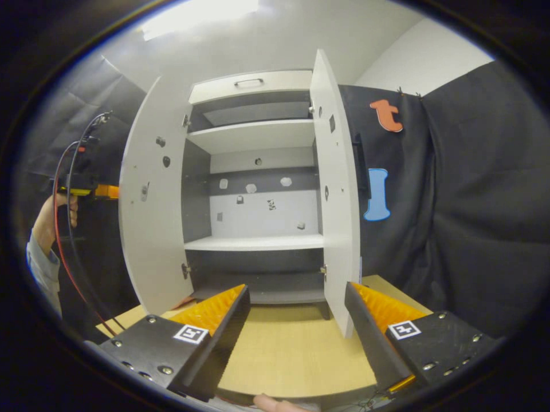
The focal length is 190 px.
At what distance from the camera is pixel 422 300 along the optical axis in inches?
32.29

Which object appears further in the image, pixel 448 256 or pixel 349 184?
pixel 448 256

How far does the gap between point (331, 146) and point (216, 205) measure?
0.609 metres

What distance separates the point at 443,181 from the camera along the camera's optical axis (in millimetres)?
715

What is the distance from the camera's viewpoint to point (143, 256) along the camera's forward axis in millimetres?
358

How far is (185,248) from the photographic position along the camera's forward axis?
0.564 meters

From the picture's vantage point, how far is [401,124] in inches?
32.05

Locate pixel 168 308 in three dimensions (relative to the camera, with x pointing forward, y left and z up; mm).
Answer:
(396, 328, -333)

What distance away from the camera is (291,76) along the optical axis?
564mm

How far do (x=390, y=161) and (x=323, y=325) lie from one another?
3.149ft

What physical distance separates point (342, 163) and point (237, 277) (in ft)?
2.444

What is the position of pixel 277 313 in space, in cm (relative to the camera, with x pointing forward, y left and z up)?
(63.2, 0.4, -49.3)

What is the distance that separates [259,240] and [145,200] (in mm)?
409

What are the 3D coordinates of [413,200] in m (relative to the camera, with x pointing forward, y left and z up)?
(0.808, -0.763, 0.040)

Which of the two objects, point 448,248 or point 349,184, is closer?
point 349,184

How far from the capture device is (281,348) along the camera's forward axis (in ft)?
1.304

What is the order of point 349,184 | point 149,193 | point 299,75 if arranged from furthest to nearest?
point 299,75 > point 149,193 > point 349,184

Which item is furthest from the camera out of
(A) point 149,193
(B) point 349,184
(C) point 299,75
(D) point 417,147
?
(D) point 417,147

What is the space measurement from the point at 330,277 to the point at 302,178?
0.483m

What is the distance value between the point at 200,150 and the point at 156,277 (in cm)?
56.6

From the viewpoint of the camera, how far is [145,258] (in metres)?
0.362

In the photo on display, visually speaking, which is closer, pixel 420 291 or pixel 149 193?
pixel 149 193

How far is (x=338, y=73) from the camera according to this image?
5.740ft
